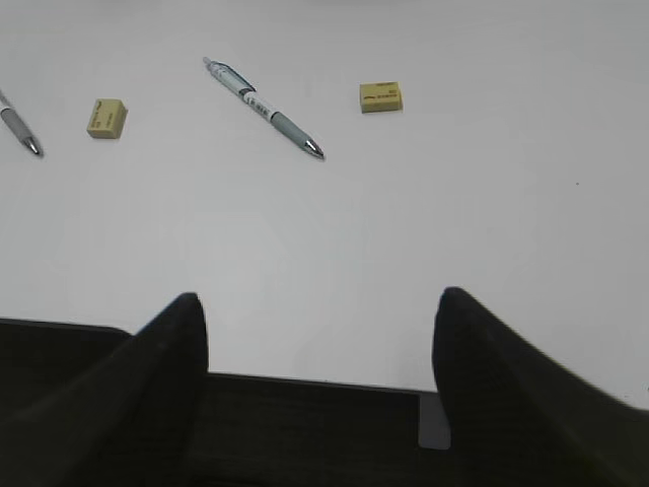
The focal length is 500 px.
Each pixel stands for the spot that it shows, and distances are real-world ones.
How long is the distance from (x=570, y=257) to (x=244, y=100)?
27.8 cm

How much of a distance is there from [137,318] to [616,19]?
1.537ft

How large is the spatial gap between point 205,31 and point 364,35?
0.146 metres

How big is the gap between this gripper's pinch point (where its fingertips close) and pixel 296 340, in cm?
21.5

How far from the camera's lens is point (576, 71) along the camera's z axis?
42.0 cm

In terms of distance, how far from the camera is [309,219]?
36.9 cm

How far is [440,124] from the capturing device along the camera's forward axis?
1.320 ft

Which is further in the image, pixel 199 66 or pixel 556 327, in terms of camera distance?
pixel 199 66

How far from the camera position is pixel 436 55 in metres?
0.436

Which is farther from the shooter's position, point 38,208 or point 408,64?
point 408,64

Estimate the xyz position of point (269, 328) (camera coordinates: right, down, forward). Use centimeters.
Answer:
(-3.8, 6.9, 33.4)

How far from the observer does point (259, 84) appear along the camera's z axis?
0.430 m

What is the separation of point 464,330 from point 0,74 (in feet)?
1.637

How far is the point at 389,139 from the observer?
0.398 m

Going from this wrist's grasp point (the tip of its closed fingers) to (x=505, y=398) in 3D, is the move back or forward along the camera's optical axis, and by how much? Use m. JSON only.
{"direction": "back", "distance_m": 0.039}

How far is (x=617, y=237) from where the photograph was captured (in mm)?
352

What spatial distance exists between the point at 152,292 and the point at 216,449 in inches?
28.50

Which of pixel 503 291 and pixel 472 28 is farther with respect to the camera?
pixel 472 28

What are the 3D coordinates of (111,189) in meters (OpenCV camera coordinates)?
(-0.167, -0.028, 0.389)

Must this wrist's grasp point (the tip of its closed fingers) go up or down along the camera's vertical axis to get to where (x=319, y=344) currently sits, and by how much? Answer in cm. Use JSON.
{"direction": "down", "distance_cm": 5.3}

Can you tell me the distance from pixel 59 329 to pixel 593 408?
0.375 m

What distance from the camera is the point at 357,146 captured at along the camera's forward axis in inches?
15.60

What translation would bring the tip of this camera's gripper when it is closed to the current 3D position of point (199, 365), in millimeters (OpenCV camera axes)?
(-28, 7, -8)

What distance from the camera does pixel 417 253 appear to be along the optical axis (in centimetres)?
35.3

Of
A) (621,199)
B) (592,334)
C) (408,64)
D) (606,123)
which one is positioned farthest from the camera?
(408,64)

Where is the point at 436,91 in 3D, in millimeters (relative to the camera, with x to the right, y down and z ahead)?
(92, -111, 418)

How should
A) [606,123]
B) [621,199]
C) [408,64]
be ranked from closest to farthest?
[621,199]
[606,123]
[408,64]
